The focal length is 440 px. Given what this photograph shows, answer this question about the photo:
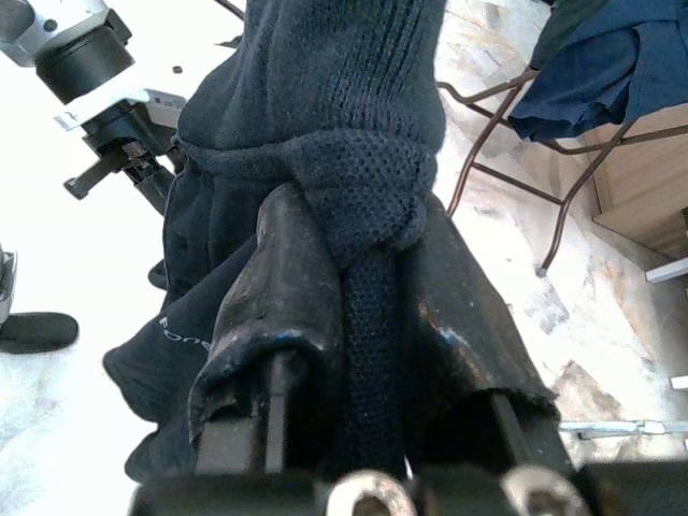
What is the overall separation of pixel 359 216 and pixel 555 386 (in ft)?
4.036

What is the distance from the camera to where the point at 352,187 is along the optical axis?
64 mm

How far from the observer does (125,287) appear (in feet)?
2.642

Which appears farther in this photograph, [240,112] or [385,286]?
[240,112]

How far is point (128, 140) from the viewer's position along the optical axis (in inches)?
9.27

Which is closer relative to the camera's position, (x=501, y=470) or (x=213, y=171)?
(x=501, y=470)

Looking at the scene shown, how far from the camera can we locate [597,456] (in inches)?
42.63

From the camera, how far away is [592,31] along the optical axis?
594 mm

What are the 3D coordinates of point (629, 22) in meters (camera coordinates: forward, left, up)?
(0.564, -0.370, 0.299)

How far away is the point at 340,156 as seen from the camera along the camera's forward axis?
65 mm

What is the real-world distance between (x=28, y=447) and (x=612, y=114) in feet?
3.341

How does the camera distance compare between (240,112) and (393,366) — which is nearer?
(393,366)

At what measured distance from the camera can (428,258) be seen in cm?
6.0

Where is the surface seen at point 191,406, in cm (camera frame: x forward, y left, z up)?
(6.6, 2.3, -2.4)

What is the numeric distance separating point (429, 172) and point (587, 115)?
2.393 feet

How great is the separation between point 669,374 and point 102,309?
5.086 feet

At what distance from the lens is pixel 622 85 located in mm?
593

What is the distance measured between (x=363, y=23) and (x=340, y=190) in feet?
0.082

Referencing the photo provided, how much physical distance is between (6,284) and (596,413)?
1290 millimetres

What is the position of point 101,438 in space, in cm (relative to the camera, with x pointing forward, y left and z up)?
(70.1, 39.5, -30.2)

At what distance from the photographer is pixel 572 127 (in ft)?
2.351

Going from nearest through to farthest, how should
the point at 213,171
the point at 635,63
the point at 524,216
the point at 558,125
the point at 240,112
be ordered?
the point at 240,112 → the point at 213,171 → the point at 635,63 → the point at 558,125 → the point at 524,216

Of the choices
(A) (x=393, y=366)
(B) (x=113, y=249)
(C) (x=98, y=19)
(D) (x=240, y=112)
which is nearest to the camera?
(A) (x=393, y=366)
